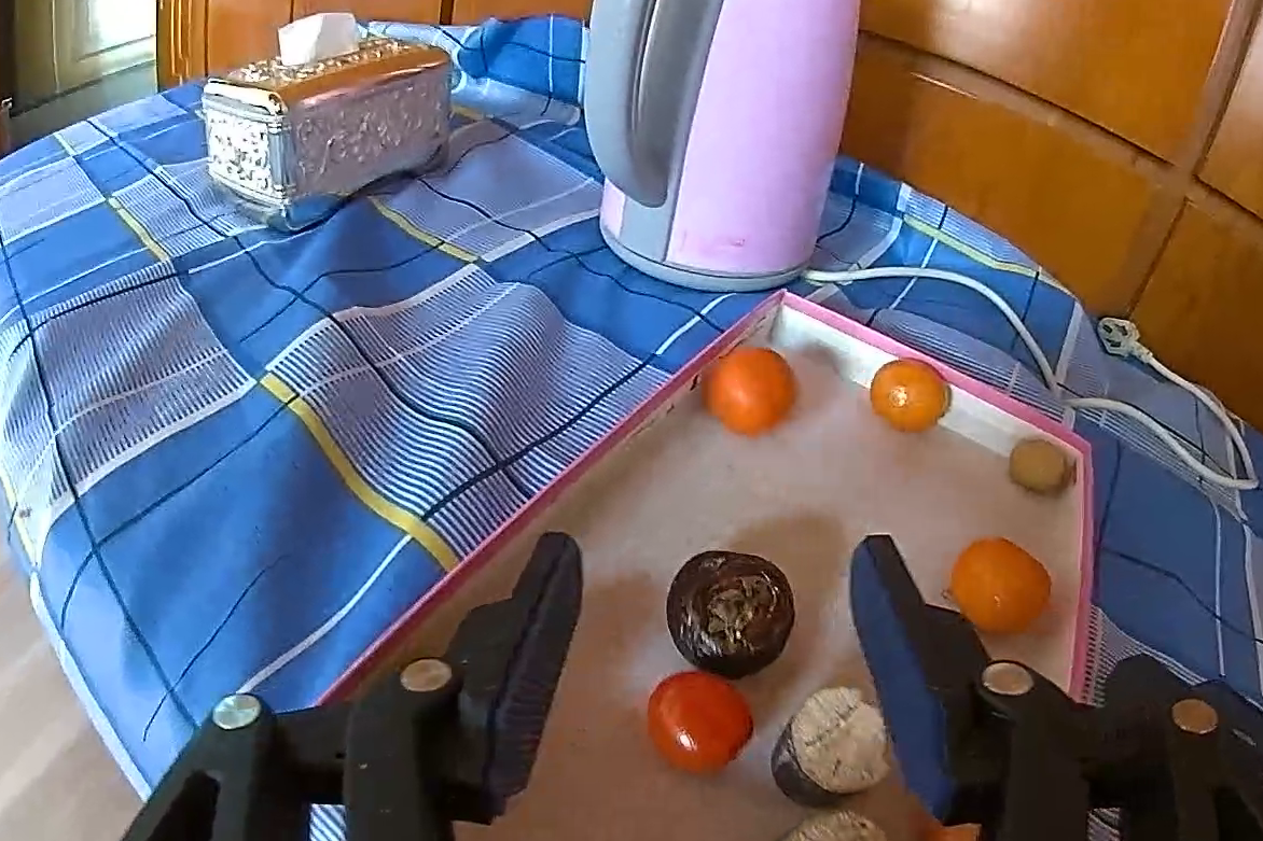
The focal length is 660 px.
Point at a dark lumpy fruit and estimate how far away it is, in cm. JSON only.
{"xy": [727, 602], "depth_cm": 19.6}
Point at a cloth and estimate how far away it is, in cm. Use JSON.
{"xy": [243, 442], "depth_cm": 22.1}
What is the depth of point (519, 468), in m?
0.252
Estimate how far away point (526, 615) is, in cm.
8.8
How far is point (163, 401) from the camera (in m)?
0.226
